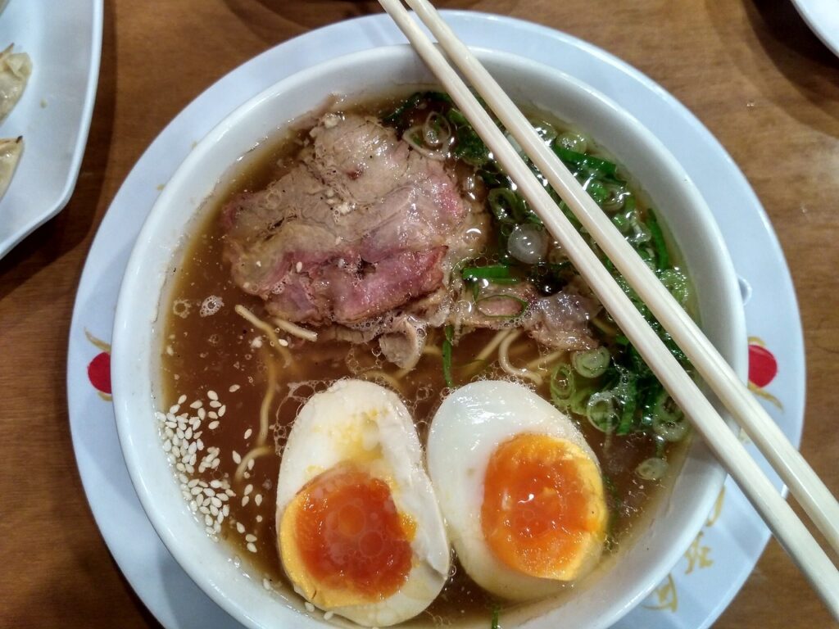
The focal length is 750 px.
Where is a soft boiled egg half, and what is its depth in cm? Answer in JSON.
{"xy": [516, 490], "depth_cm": 18.8}
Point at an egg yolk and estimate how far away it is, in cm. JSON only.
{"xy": [543, 508], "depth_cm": 18.7}
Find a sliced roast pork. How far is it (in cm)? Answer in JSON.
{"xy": [378, 246], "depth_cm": 20.4}
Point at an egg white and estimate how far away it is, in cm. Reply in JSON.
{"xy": [469, 463], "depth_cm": 19.5}
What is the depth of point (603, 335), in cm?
20.0
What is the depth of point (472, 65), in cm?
17.8
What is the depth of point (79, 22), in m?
0.223
